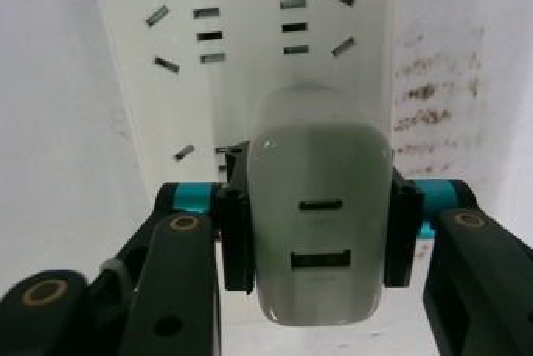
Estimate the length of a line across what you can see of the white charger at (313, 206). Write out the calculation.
Real size ≈ 3.2 cm
Edge pixels: (250, 206), (387, 206)
Size in the image = 387 - 250 = 137 px
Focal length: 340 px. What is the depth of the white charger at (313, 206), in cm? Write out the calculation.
Depth = focal length * real size / size in the image = 340 * 3.2 / 137 = 7.9 cm
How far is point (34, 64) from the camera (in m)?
0.127
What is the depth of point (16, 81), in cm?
12.9
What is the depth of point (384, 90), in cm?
10.4
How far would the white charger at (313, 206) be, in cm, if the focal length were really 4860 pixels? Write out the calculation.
Depth = focal length * real size / size in the image = 4860 * 3.2 / 137 = 113.5 cm
